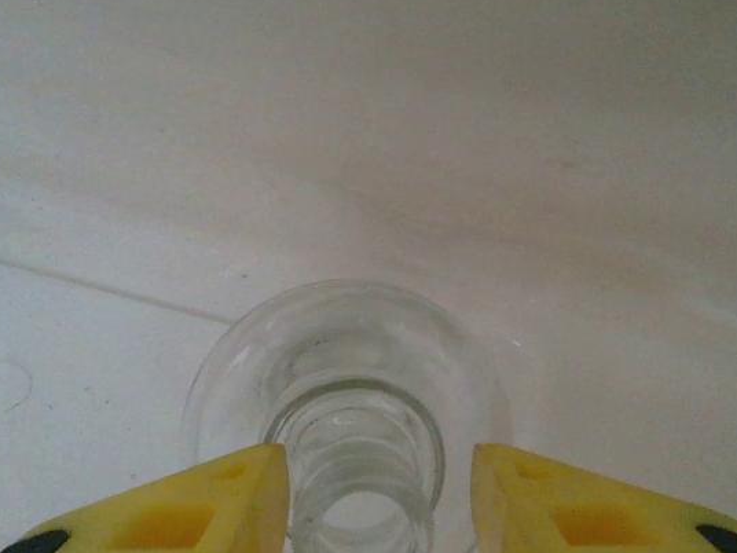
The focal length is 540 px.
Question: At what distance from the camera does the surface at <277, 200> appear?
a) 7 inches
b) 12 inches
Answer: a

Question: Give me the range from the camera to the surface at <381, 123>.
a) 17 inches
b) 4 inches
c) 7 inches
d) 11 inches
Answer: c

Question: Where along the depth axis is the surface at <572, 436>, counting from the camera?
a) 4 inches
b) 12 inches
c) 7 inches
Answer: c

